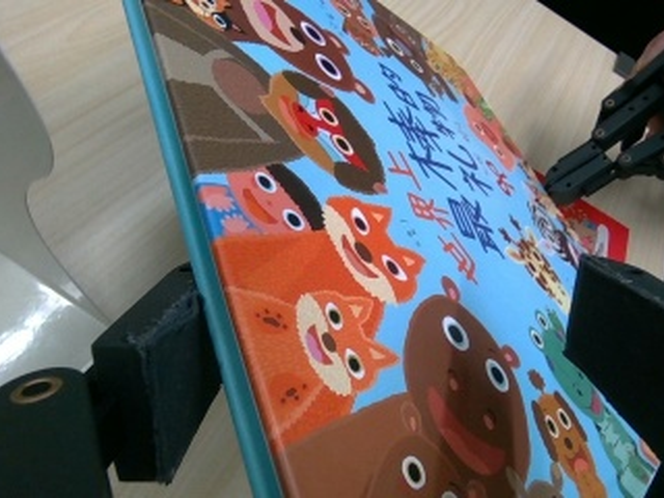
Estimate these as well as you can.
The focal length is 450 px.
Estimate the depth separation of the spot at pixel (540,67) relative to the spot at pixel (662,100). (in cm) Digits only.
15.0
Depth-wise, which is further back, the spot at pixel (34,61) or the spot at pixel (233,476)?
spot at pixel (34,61)
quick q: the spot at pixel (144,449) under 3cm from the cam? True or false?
False.
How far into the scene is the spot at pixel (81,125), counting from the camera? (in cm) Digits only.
25.7
